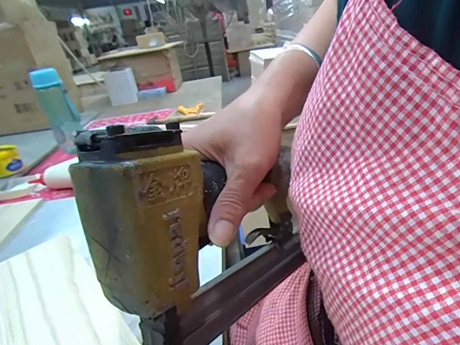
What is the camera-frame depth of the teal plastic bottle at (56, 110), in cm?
91.6
